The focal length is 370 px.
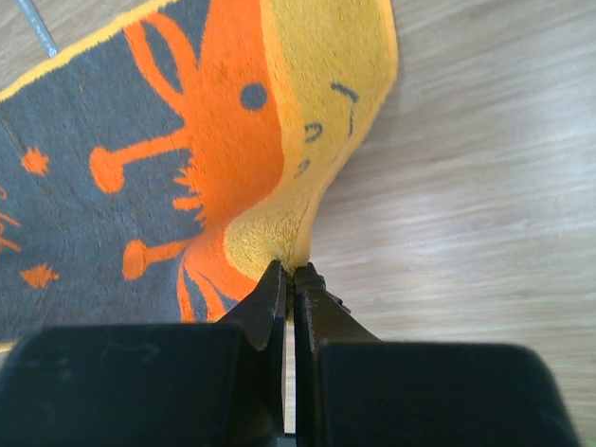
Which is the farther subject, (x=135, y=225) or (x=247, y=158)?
(x=135, y=225)

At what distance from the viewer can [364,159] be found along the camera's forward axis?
23.5 cm

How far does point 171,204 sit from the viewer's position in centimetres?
30.1

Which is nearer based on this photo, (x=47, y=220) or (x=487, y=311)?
(x=487, y=311)

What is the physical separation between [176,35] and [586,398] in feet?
1.19

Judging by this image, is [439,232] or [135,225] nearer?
[439,232]

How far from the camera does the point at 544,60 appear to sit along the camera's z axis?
0.606ft

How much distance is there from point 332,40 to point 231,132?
0.298 ft

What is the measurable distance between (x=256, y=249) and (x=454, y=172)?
0.13 metres

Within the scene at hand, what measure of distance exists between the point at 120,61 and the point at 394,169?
0.21m

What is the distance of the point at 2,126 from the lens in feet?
1.12

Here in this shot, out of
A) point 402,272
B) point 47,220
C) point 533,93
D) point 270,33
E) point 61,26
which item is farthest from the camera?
point 47,220

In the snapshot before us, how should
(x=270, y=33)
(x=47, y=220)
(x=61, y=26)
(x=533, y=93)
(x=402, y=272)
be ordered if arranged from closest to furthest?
(x=533, y=93)
(x=270, y=33)
(x=402, y=272)
(x=61, y=26)
(x=47, y=220)

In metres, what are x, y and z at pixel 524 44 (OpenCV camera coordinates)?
(0.115, -0.090, 0.186)

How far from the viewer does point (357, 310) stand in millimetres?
276

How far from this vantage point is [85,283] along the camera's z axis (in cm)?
36.3

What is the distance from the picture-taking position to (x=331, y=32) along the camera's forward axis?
0.21 m

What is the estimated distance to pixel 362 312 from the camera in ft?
0.90

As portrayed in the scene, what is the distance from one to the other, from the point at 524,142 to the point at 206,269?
229mm

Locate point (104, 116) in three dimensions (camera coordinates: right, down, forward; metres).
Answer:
(-0.155, -0.085, 0.296)

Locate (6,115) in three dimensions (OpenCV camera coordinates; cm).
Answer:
(-26.5, -9.9, 33.5)

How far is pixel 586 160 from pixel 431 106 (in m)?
0.09

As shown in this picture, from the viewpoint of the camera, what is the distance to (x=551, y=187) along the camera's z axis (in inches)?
7.99
